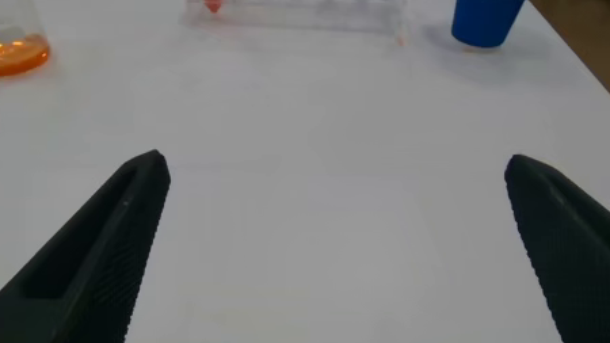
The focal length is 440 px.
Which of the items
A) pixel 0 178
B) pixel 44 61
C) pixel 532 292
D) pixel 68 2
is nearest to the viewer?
pixel 532 292

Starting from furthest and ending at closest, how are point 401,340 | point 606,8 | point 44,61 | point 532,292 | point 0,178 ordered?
point 606,8
point 44,61
point 0,178
point 532,292
point 401,340

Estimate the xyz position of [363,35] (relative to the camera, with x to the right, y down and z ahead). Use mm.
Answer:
(67, -154, 506)

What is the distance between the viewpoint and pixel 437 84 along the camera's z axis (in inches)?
17.10

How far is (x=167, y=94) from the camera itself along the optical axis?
401 mm

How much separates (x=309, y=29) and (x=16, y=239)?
0.367 metres

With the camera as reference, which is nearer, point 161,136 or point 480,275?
point 480,275

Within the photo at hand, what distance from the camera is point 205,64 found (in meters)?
0.443

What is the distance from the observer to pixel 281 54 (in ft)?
1.525

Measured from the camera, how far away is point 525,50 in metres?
0.496

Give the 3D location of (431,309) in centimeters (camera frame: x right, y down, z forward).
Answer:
(7.4, 8.0, 25.3)

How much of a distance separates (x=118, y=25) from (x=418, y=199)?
0.392 metres

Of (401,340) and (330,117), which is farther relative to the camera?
(330,117)

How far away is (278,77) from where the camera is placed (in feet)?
1.411

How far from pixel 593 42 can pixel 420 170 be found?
2.393 meters

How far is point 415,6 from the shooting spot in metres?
0.578

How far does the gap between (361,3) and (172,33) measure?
8.61 inches

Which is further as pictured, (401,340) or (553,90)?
(553,90)

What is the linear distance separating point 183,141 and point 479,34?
333 millimetres

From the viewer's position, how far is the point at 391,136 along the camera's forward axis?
0.370 metres

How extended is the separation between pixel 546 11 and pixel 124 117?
2724 millimetres

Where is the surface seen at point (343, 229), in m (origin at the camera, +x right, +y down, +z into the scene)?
(0.026, 0.039, 0.293)

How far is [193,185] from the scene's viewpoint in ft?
1.041
